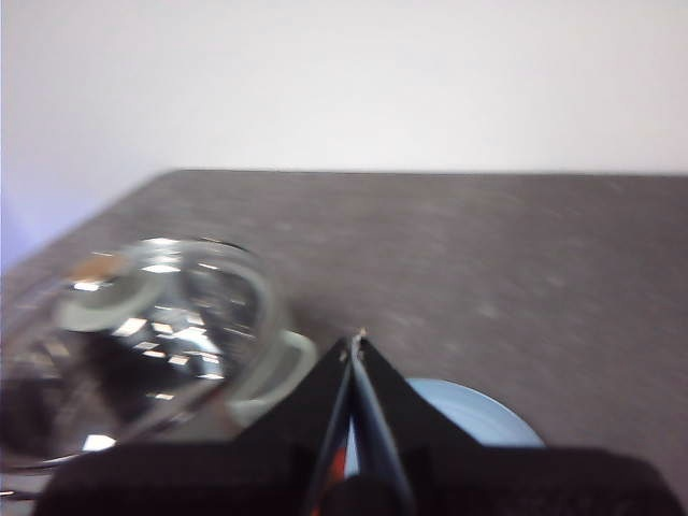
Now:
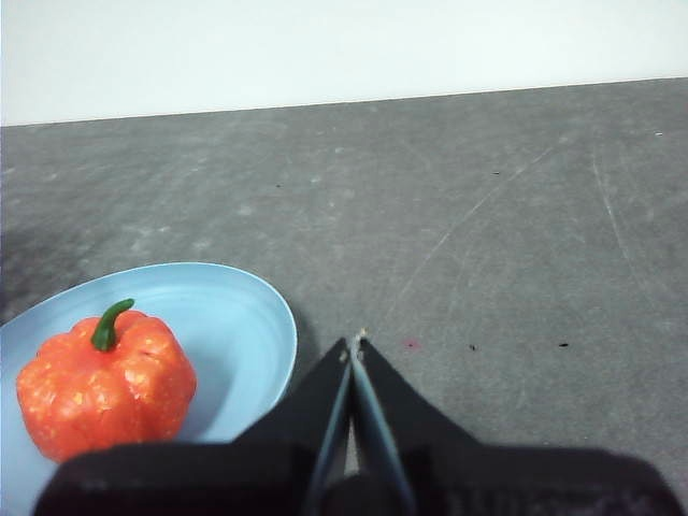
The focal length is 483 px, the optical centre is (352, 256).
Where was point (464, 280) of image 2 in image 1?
out of view
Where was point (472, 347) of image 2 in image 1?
out of view
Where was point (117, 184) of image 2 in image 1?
[371, 258]
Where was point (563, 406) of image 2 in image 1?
out of view
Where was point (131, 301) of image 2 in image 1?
hidden
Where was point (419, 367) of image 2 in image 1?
out of view
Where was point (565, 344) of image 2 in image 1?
out of view
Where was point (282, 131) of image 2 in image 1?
[514, 208]
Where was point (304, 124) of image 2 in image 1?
[536, 200]
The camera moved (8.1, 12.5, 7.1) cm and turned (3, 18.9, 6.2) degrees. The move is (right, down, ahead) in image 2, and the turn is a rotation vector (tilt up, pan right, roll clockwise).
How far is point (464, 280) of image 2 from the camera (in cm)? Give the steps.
Match in image 1: out of view, so can't triangulate
Estimated depth ≈ 34.5 cm
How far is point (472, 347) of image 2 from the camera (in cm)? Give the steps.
Match in image 1: out of view, so can't triangulate
Estimated depth ≈ 29.0 cm
